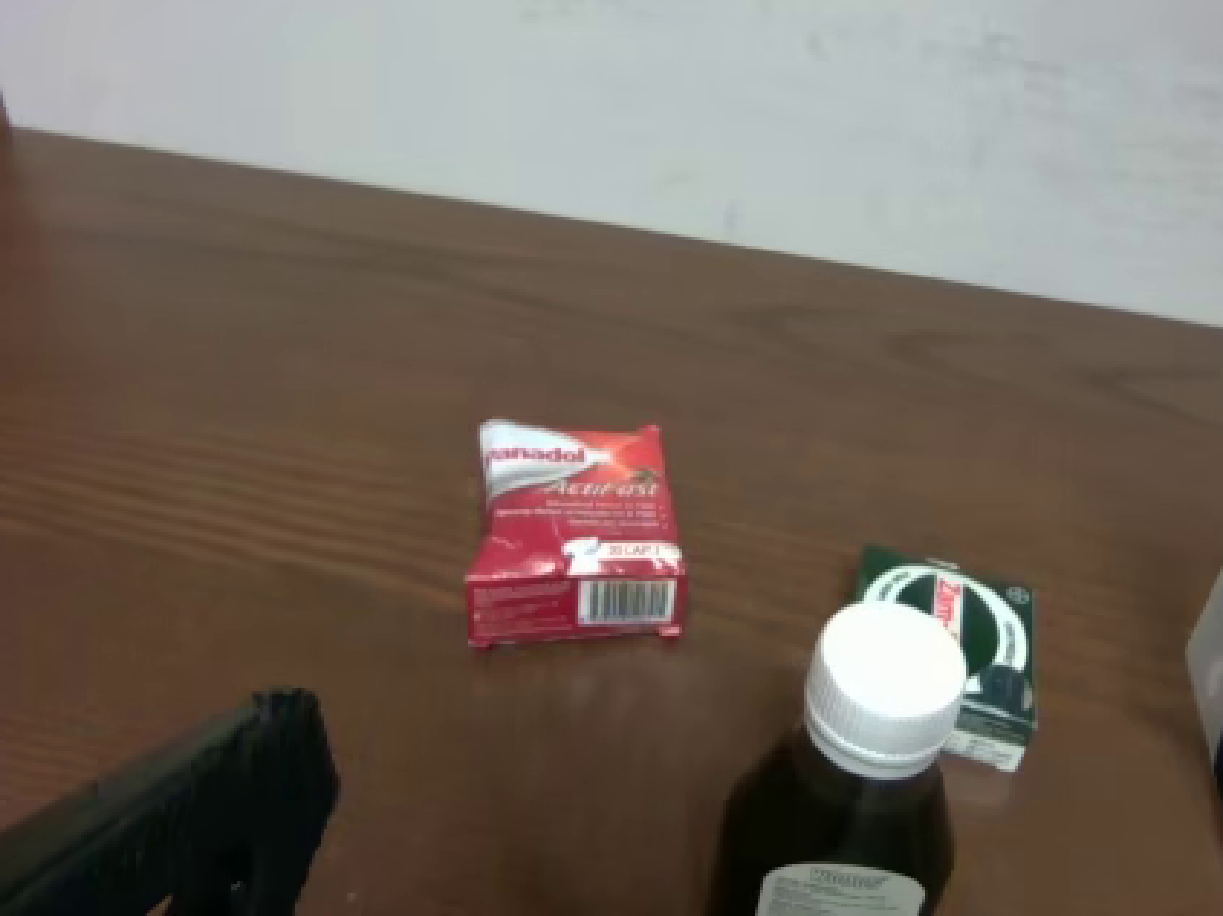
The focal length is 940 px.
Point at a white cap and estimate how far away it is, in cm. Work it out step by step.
Pixel: (883, 686)
Edges: (862, 776), (904, 608)
Size in the image = sqrt((904 - 862)**2 + (776 - 608)**2) = 173 px
Physical size ~ 3.3 cm
Distance = focal length * physical size / size in the image = 940 * 3.3 / 173 = 17.9 cm
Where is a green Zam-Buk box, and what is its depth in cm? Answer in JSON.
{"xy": [987, 611], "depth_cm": 31.6}
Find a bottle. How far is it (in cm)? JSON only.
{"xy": [839, 819], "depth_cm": 18.6}
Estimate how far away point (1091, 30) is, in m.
0.516
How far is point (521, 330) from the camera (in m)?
0.493
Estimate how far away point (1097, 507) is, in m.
0.426
